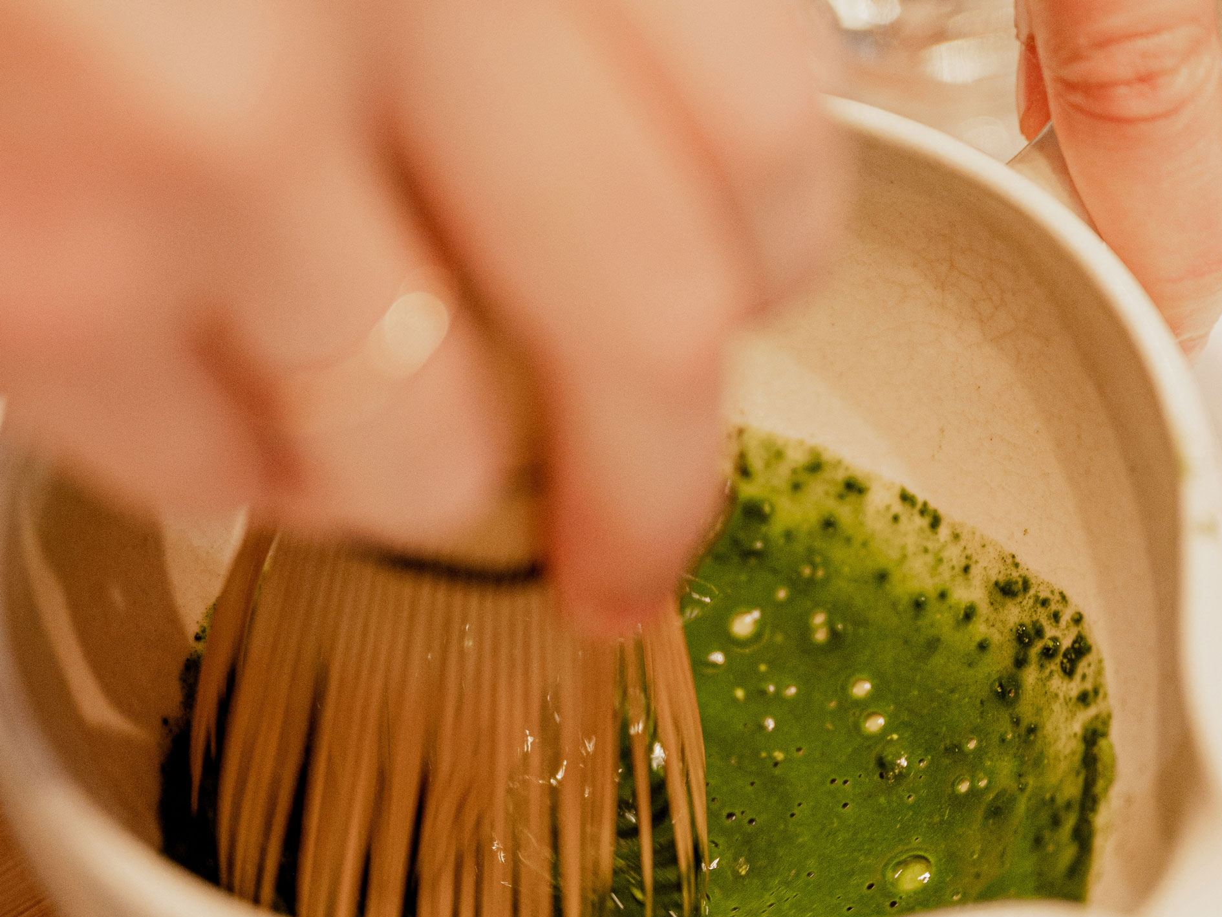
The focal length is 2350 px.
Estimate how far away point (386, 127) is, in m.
0.188
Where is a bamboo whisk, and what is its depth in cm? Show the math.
Location: (438, 749)
Endpoints: (200, 676), (706, 828)
Apparent span = √((706 − 200)² + (828 − 676)²) = 528 px
Actual span ≈ 5.8 cm
Distance from the camera = focal length × actual span ÷ apparent span = 2350 × 5.8 ÷ 528 = 25.8 cm
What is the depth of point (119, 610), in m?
0.262
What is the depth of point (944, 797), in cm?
28.6
